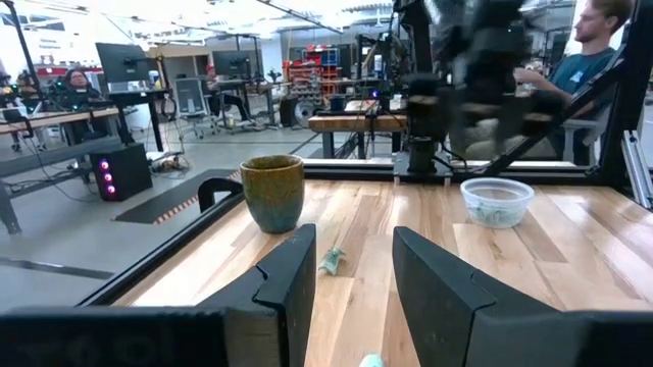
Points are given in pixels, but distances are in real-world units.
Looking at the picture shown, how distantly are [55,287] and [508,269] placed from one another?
2.52 meters

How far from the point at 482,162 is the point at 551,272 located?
0.41m

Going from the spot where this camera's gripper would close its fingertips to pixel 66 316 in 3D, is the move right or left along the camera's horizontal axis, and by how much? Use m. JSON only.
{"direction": "left", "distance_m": 0.040}

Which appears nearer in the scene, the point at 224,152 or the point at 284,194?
the point at 284,194

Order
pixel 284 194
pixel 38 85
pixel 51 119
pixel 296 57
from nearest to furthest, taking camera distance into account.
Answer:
pixel 284 194, pixel 51 119, pixel 38 85, pixel 296 57

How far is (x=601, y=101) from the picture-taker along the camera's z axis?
0.62 meters

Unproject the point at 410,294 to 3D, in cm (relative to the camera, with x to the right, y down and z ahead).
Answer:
(2.2, 2.9, 8.7)

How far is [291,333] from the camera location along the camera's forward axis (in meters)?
0.07

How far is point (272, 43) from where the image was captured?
5.17 meters

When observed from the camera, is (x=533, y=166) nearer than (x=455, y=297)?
No

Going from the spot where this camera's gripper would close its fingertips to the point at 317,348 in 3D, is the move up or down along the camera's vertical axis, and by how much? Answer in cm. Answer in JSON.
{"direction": "down", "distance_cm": 13.8}

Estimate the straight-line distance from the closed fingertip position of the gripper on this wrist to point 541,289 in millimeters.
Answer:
370

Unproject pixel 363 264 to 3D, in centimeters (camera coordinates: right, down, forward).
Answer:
(4.7, 10.6, 44.9)

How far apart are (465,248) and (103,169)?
145.47 inches

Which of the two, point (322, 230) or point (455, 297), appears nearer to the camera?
point (455, 297)

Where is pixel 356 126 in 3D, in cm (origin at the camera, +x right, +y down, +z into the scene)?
(14.1, -30.2, 168.6)

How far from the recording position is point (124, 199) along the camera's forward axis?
3.38 m

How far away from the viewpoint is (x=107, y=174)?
325.3cm

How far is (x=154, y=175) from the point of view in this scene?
4.12 metres

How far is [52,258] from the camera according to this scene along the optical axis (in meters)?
2.34

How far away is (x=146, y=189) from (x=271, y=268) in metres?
4.07

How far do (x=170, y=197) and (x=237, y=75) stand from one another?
271.2 centimetres

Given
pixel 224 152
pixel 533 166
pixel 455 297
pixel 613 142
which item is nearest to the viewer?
pixel 455 297

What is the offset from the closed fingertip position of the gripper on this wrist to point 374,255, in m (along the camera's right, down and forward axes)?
(0.055, 0.079, 0.360)

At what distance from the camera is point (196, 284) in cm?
42.9

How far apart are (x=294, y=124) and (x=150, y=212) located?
2812 mm

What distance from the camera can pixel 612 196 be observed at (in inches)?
23.90
